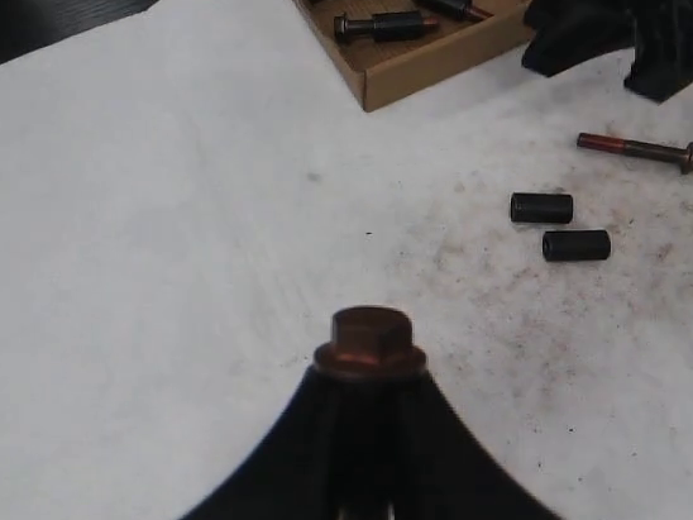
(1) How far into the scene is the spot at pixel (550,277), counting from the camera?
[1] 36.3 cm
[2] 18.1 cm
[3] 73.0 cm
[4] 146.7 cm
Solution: [1]
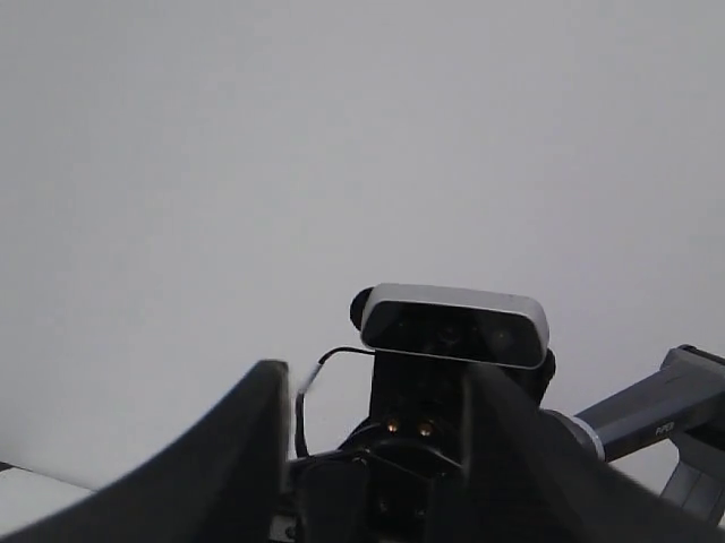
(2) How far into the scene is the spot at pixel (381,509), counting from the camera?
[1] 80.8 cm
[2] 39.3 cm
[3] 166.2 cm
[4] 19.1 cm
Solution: [4]
